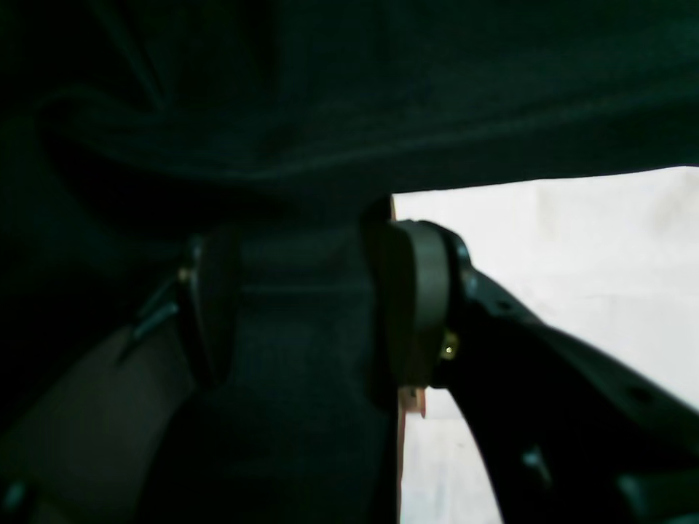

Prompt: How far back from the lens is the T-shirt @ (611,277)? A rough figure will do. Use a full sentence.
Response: The T-shirt @ (611,277) sits 21 cm from the camera.

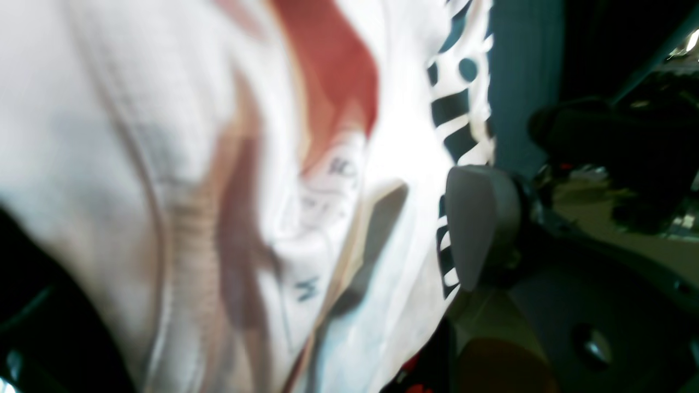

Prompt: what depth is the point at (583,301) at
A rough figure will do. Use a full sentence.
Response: From the lens, the point at (583,301) is about 6 cm away.

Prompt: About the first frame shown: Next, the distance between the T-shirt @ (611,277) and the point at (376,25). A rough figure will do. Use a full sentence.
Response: Going straight from the T-shirt @ (611,277) to the point at (376,25) covers 20 cm.

